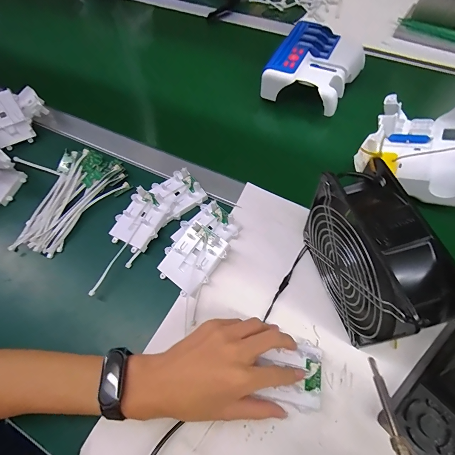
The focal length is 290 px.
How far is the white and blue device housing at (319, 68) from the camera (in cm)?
51.7
